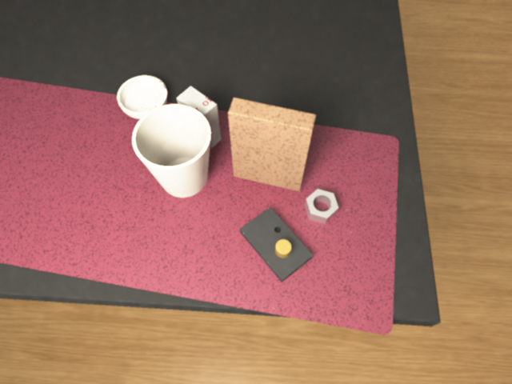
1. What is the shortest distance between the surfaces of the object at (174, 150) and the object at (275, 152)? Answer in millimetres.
20 mm.
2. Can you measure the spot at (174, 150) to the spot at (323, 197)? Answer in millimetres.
183 mm.
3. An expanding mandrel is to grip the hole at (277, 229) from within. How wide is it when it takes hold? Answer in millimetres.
7 mm.
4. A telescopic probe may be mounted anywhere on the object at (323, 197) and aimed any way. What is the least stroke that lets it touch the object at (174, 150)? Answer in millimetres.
116 mm.
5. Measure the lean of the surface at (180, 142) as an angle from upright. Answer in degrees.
8°.
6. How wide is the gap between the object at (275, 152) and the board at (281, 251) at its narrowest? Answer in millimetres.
31 mm.
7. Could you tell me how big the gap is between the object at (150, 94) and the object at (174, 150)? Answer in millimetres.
62 mm.
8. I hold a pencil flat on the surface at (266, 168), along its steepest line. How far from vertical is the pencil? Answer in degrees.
0°.
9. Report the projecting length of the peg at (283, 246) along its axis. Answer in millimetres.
12 mm.
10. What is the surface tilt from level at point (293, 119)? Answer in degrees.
0°.
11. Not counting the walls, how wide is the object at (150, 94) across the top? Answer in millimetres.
57 mm.
